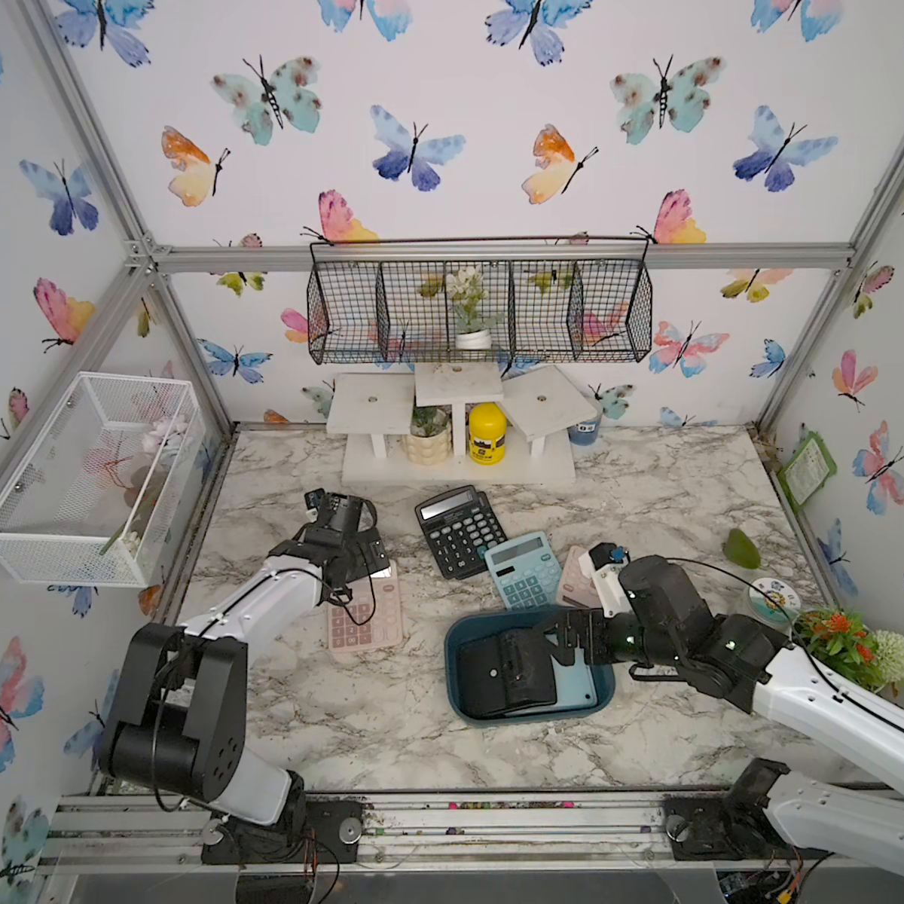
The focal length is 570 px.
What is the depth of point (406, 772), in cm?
80.6
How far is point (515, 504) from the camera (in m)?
1.106
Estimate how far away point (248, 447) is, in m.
1.202
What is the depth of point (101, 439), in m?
0.807
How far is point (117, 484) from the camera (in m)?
0.733
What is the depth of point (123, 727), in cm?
45.2
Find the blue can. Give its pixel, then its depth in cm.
(585, 433), 116.9 cm
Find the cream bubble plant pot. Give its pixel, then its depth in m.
(429, 441), 1.093 m
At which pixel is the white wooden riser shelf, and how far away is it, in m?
(374, 414), 1.042 m
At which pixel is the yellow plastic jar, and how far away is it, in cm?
(487, 423), 107.2 cm
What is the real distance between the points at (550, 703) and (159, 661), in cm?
54.8
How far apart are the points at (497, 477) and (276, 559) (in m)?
0.570
